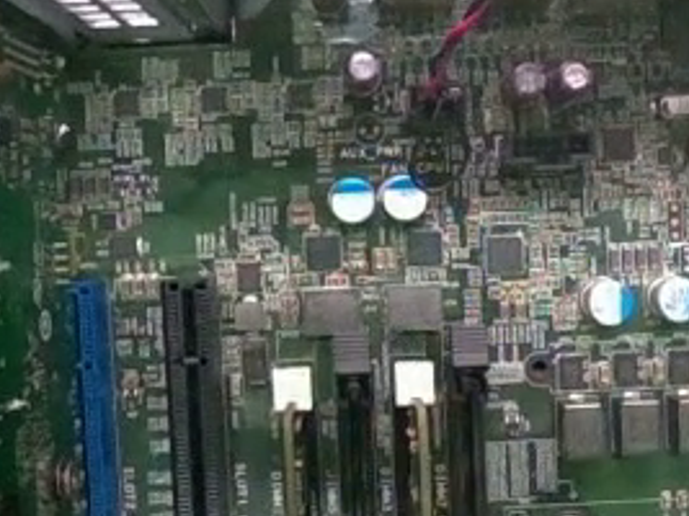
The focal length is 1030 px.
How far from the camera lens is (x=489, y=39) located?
0.185 meters

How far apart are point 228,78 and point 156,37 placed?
0.048 feet

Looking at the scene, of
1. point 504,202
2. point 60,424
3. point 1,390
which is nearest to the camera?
point 1,390

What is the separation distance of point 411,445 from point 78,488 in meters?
0.058

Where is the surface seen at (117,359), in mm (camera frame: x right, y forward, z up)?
(-42, 190, -19)

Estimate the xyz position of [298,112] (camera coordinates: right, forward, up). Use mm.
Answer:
(-8, 188, 27)

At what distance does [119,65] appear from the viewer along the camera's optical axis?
189 mm

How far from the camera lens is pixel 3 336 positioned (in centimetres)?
14.5

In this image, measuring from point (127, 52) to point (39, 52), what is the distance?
0.025m

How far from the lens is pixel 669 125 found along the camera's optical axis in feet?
0.613

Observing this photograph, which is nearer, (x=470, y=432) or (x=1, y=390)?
(x=1, y=390)

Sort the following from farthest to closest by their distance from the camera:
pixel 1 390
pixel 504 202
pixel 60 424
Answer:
1. pixel 504 202
2. pixel 60 424
3. pixel 1 390

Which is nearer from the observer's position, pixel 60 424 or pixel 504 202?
pixel 60 424

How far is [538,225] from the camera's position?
7.39 inches

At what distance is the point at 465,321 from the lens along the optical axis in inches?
7.41

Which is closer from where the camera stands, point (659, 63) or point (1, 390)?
point (1, 390)

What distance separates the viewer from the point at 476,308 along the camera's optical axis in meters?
0.188

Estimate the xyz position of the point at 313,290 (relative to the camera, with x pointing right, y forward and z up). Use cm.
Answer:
(-0.6, 18.7, -0.6)

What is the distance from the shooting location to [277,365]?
6.76 inches

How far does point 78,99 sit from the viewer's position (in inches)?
7.43

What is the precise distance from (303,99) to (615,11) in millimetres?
59

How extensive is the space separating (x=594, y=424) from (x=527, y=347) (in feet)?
0.060

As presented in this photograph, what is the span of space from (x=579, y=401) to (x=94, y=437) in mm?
88
